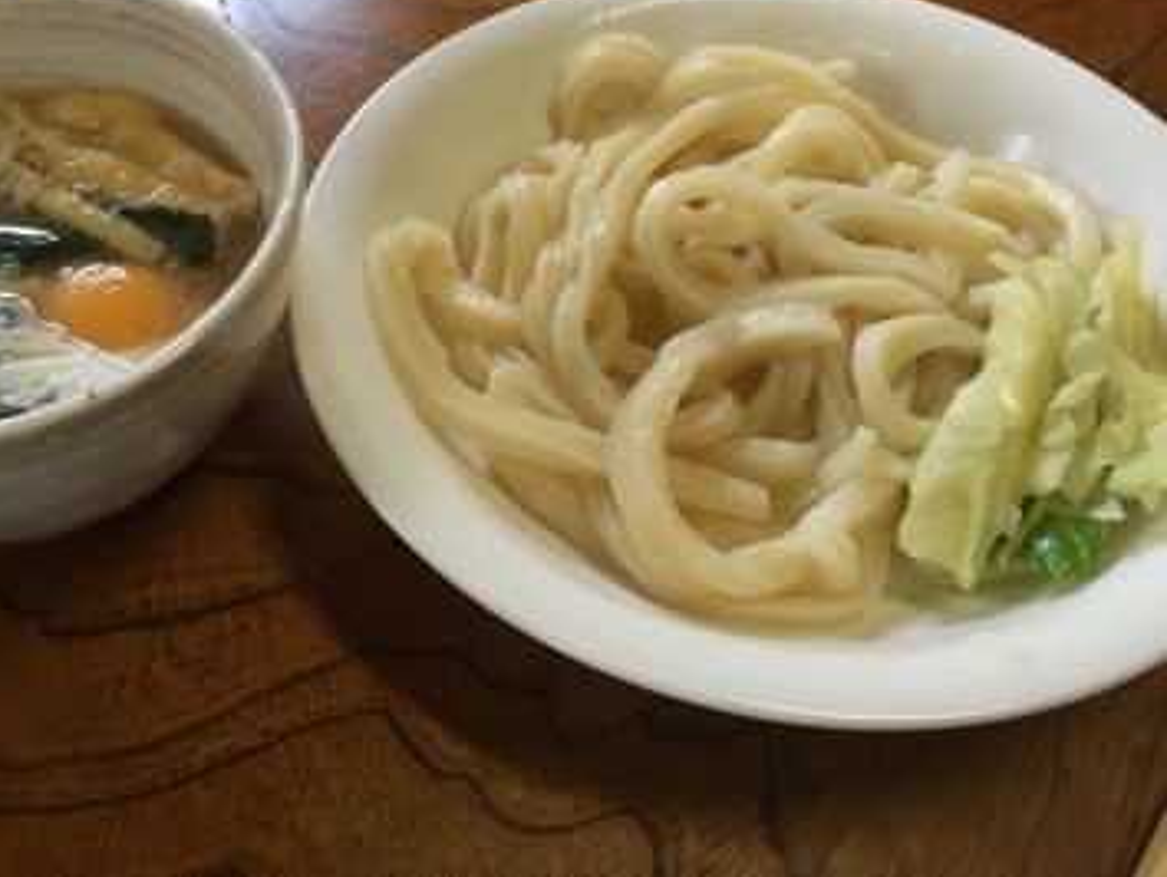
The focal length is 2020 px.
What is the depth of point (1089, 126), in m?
0.54
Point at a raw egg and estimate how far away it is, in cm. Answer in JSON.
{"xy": [117, 304], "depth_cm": 47.7}
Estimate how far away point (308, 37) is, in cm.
63.6
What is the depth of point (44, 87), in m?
0.52
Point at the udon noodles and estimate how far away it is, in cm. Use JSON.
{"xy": [717, 318], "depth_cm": 51.0}
